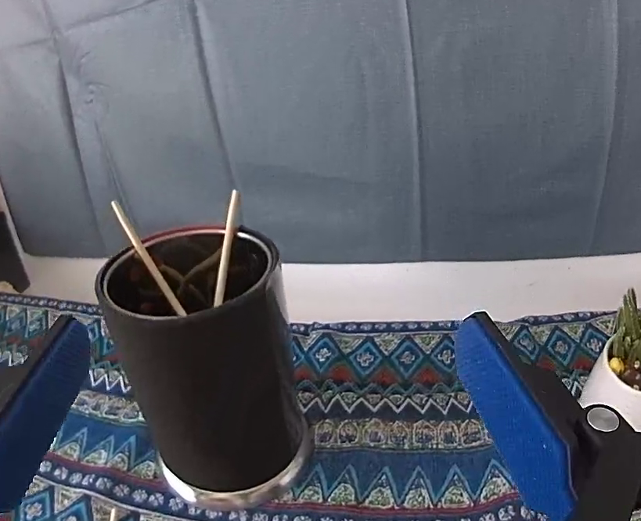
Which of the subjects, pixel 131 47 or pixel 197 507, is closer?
pixel 197 507

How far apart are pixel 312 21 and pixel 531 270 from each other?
1.145 feet

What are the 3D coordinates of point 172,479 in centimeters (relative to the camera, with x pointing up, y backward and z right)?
(-16.0, -30.8, -9.9)

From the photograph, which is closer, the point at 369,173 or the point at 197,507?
the point at 197,507

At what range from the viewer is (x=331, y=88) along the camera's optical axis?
0.44 metres

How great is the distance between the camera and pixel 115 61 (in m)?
0.46

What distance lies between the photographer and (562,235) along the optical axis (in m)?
0.48

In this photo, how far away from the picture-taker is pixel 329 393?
0.38 m

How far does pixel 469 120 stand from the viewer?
433mm

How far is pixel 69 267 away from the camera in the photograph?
637 millimetres

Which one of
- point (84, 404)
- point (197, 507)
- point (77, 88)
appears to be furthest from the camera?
point (77, 88)

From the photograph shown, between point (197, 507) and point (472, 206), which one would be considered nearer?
point (197, 507)

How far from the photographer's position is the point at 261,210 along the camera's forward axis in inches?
20.75

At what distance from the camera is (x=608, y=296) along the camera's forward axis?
1.586 feet

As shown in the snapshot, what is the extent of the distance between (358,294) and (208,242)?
264mm

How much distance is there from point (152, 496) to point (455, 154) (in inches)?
15.76

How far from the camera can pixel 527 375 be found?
8.9 cm

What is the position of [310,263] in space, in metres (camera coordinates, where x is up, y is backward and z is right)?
(-0.003, -0.555, -0.012)

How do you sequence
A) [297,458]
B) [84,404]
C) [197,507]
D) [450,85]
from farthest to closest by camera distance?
[450,85]
[84,404]
[297,458]
[197,507]

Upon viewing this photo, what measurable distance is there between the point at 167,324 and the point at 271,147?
30.3 centimetres

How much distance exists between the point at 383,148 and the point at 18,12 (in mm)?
471

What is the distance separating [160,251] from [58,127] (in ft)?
1.15

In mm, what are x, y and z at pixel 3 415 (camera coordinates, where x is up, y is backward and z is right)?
(-30, -69, -55)
